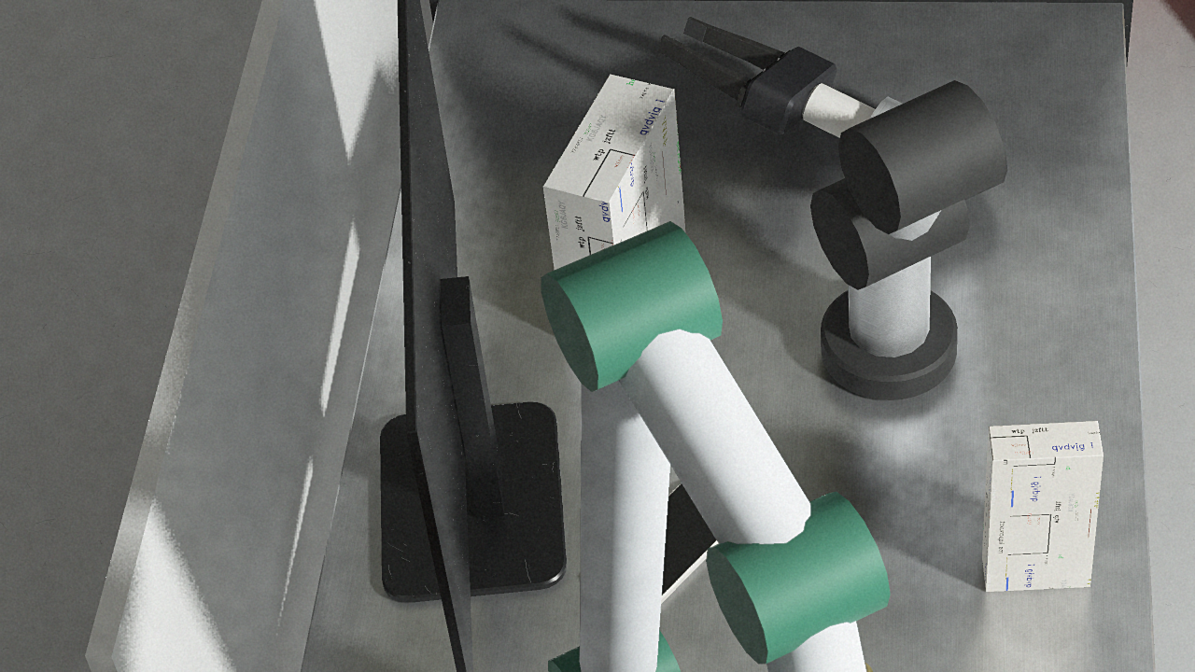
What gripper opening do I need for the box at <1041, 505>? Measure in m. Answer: ~0.10 m
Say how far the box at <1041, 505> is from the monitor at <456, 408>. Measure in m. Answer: ~0.52 m
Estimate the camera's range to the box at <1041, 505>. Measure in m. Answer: ~2.28 m
